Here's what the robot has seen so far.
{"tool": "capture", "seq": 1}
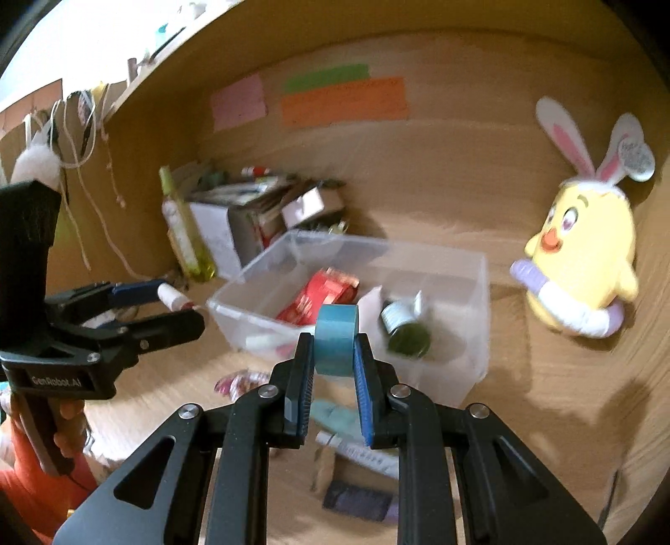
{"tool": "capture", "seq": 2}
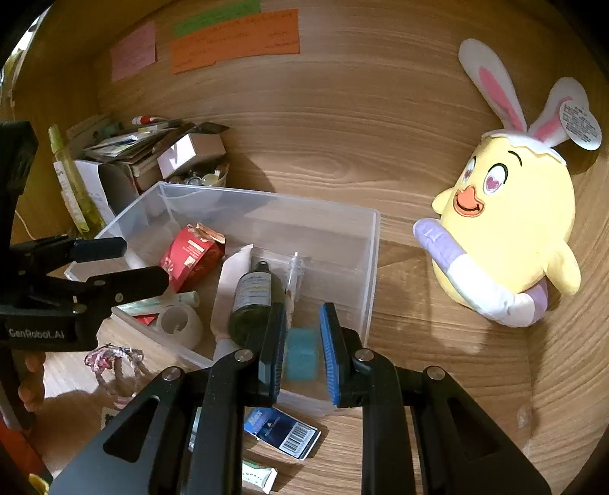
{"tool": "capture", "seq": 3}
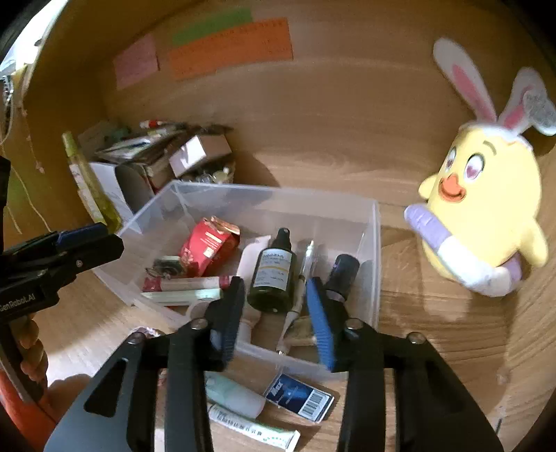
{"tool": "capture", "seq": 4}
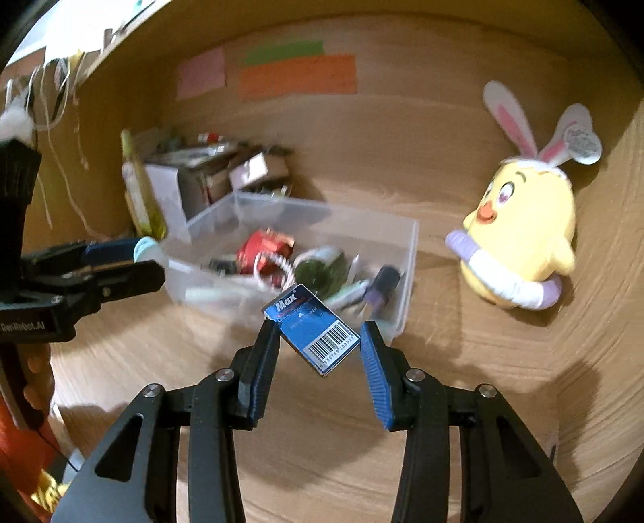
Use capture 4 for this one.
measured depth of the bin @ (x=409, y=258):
21.3 cm
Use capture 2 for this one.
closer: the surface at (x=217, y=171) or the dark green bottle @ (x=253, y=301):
the dark green bottle @ (x=253, y=301)
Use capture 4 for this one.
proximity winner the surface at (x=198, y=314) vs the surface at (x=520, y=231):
the surface at (x=520, y=231)
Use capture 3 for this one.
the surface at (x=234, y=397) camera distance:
12.9 cm
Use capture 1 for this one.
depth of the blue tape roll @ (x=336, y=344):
11.7 cm
